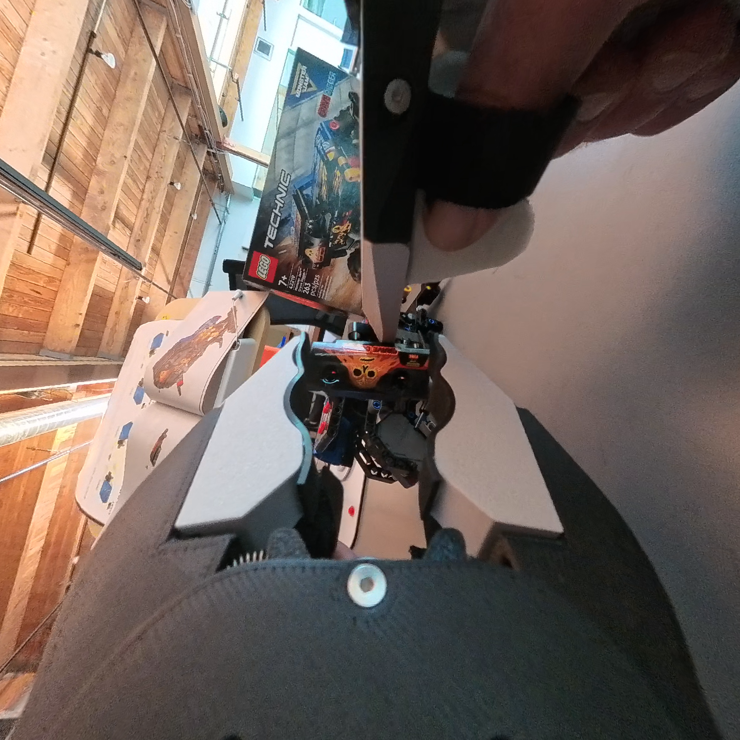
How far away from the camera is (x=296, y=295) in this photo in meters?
0.387

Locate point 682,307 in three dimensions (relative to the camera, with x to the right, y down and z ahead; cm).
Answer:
(11.2, -2.2, 11.1)

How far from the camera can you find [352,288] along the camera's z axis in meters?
0.403

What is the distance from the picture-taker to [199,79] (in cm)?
452.8

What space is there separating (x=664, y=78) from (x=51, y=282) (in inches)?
203.45

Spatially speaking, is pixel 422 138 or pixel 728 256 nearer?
pixel 422 138

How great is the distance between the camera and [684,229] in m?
0.116

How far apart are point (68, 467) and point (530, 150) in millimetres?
6412

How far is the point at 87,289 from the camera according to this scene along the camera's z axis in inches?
149.50

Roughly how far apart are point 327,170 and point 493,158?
35.7cm

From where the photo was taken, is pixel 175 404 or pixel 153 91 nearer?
pixel 175 404

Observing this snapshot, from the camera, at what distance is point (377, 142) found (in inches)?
2.91

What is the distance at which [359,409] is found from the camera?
21.9 centimetres

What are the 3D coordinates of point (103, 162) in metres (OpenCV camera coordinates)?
(-3.250, -2.530, 3.792)

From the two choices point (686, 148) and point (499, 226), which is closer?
point (499, 226)

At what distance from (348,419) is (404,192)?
0.528ft

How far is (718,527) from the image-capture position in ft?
0.295
